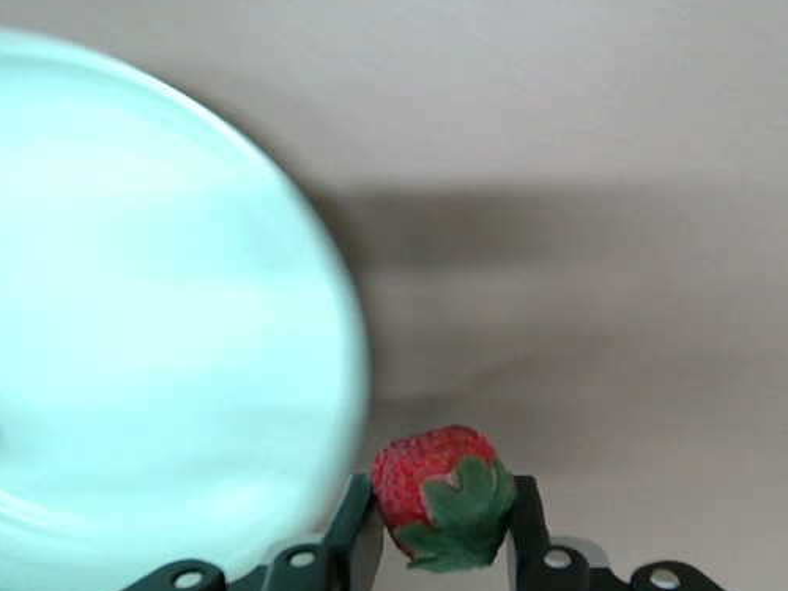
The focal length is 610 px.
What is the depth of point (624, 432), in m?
0.238
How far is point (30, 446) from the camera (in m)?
0.227
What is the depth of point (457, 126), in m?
0.207
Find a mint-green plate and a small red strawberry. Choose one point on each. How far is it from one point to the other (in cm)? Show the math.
Mint-green plate: at (169, 344), depth: about 21.8 cm
Small red strawberry: at (442, 484), depth: about 13.2 cm
Difference across the image: about 10.6 cm
Depth difference = 21.8 - 13.2 = 8.6 cm
Straight-line distance = sqrt(difference across the image^2 + depth difference^2) = sqrt(10.6^2 + 8.6^2) = 13.6 cm
